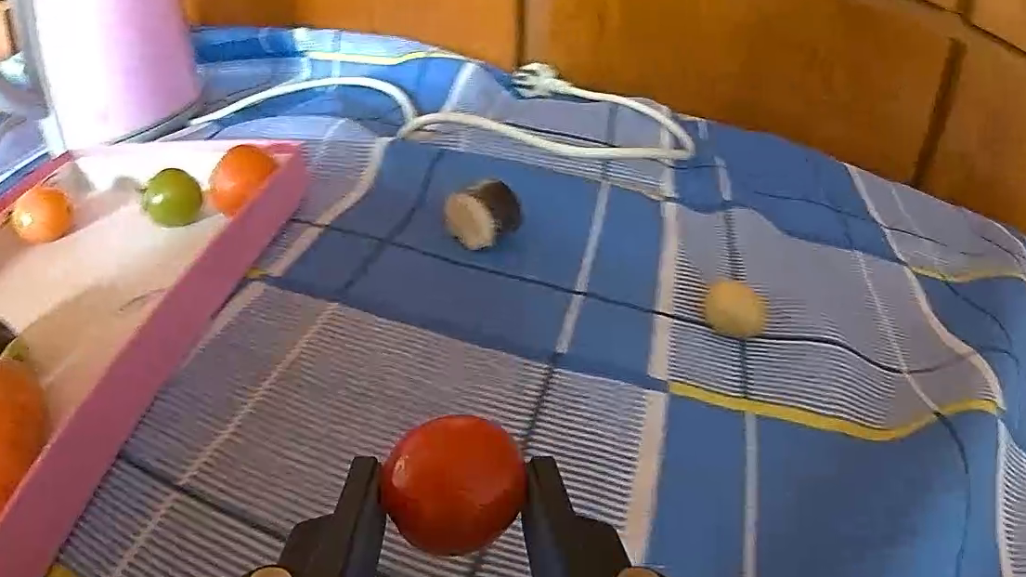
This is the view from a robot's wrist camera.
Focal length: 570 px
If the robot visits the carrot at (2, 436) first and then the red tomato at (456, 474), which way does it travel between them, left or right?
=> right
If we cropped this photo down to only its left half, would the carrot still be in it?
=> yes
